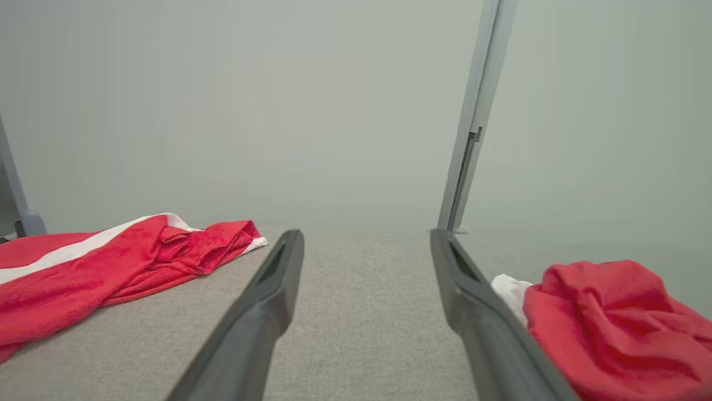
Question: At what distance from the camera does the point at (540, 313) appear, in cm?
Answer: 24.6cm

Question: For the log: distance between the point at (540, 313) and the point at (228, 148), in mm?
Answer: 645mm

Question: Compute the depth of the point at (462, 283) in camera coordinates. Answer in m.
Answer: 0.081m

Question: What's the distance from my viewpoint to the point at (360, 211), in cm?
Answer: 77.5cm

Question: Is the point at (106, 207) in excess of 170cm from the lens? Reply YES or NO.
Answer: NO

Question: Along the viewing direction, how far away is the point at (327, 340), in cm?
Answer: 28.0cm

